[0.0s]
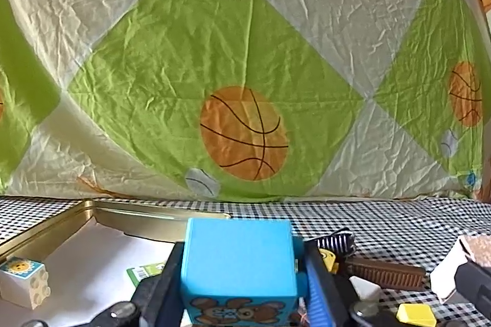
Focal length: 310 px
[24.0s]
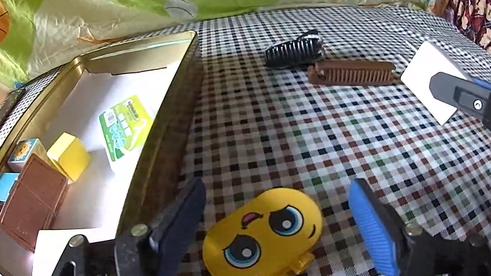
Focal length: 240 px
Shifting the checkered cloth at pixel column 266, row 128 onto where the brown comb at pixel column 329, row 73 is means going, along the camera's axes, 2.5 in right, 2.3 in up and 1.7 in forward.
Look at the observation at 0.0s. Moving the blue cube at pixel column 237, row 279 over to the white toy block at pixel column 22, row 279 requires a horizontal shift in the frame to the left.
